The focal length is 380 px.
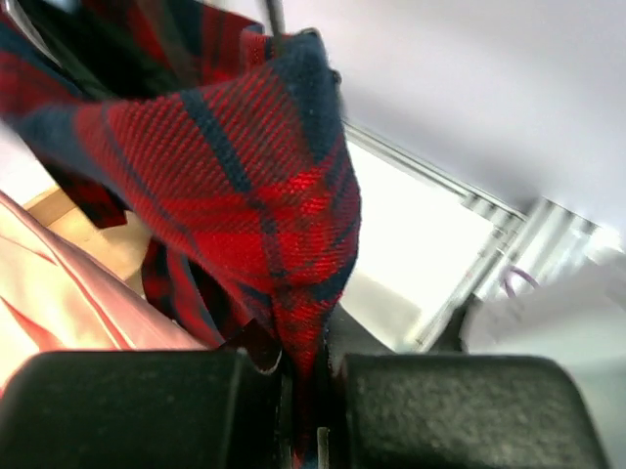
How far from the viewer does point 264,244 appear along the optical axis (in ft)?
0.26

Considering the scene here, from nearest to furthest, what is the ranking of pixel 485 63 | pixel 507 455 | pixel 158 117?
pixel 507 455 → pixel 158 117 → pixel 485 63

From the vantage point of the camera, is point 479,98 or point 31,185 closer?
point 479,98

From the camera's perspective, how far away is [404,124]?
0.66m

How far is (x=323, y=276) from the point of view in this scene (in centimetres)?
8.2

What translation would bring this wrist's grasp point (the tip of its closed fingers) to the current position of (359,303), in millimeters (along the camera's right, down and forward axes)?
(62, 69, 364)

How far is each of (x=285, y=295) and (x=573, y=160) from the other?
1.843 ft

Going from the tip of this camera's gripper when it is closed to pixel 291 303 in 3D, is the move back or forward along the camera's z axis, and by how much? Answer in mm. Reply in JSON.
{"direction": "back", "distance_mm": 66}

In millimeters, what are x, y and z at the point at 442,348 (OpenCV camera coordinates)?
(125, 107, 369)

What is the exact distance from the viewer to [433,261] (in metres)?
0.54

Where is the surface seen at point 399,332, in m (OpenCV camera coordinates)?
(0.109, 0.121, 0.488)

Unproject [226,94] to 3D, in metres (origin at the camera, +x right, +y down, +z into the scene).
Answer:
(-0.015, -0.024, 0.064)

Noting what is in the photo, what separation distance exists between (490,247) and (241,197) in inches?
21.81

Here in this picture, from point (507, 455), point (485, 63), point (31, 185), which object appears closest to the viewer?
point (507, 455)

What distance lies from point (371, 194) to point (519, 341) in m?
0.38

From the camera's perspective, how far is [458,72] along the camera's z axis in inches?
20.78

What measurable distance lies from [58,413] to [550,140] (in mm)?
601

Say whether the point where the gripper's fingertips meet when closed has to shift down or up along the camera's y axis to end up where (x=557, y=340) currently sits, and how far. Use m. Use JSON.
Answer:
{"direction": "down", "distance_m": 0.044}

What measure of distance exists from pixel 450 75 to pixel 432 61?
0.03m

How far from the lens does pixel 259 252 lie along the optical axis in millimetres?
79

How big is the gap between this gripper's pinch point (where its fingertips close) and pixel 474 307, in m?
0.25

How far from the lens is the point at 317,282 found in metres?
0.08

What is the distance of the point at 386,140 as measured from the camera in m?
0.71

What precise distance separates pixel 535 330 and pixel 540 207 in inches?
15.38

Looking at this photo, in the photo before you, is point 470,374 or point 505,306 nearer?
point 470,374

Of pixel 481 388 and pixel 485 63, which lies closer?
pixel 481 388

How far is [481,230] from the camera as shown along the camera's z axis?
562 mm
